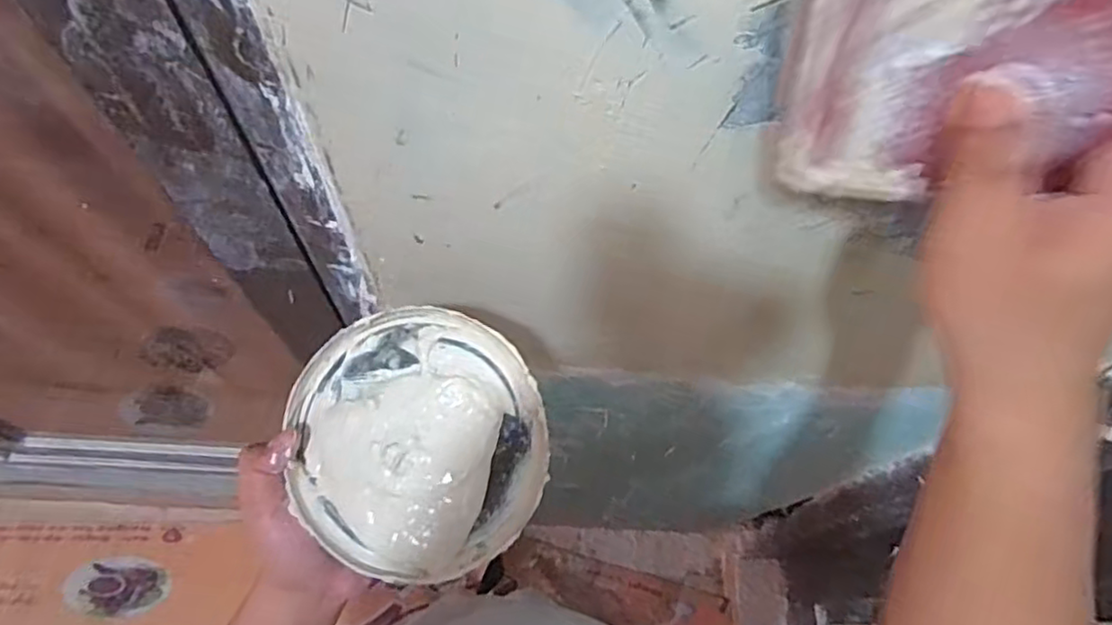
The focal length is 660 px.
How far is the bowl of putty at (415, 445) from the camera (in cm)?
39.7
